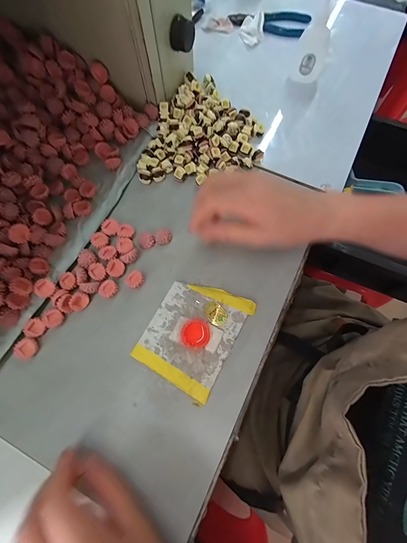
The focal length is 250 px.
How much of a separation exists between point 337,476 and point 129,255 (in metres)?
0.270

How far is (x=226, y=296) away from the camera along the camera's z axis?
0.915 ft

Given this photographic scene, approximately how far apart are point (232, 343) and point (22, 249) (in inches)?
9.80

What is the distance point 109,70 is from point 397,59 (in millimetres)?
1324

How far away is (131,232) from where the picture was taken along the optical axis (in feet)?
0.984

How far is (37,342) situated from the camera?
265 millimetres

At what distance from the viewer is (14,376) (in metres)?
0.261

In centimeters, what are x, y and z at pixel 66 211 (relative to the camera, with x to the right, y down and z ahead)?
(-15.7, -6.9, 28.6)

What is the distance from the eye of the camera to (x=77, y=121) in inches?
12.47

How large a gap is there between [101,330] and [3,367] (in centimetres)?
10.7

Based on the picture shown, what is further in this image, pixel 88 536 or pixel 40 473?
pixel 40 473

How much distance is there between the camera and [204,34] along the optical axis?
1.379 feet

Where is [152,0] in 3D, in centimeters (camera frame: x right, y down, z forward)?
(-5.1, -27.0, 24.8)

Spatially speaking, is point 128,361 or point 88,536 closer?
point 88,536

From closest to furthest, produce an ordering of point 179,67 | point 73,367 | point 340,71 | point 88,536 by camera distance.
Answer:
1. point 88,536
2. point 73,367
3. point 179,67
4. point 340,71

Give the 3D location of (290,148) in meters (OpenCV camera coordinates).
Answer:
(0.122, -0.171, 0.347)

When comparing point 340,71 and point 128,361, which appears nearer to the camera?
point 128,361

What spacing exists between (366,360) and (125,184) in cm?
33.6

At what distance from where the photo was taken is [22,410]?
254mm

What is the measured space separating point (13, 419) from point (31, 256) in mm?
168

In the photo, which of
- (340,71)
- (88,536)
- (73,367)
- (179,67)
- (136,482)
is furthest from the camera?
(340,71)

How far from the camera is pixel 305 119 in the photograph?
1.188 feet

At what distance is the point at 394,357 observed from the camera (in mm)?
217
